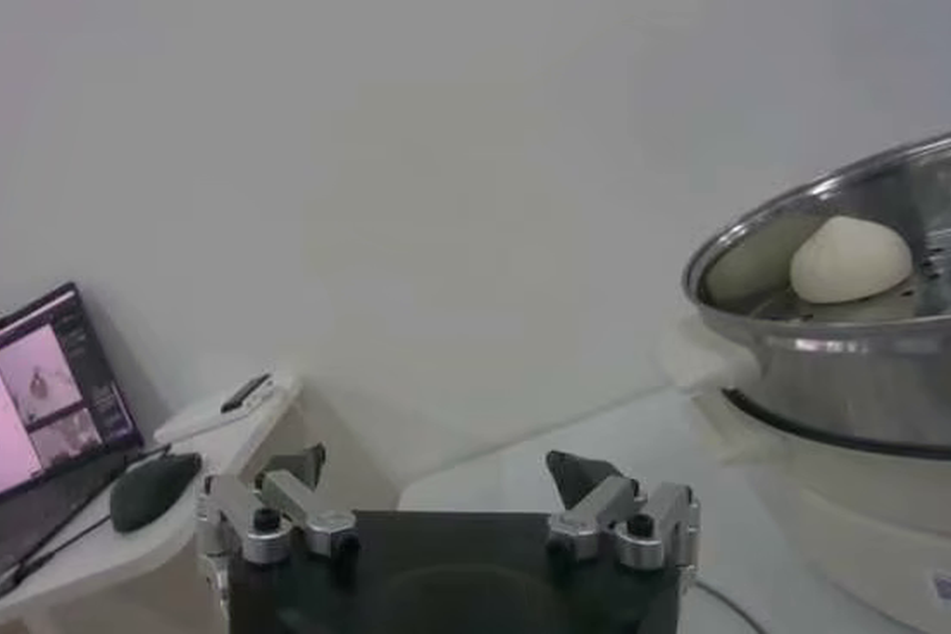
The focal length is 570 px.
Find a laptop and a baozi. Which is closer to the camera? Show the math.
Laptop: pixel (9, 404), depth ≈ 83.1 cm
Baozi: pixel (848, 261), depth ≈ 40.6 cm
Comparison: 40.6 < 83.1
Answer: baozi
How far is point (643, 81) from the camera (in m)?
0.606
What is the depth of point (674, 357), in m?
0.363
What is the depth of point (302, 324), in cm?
75.6
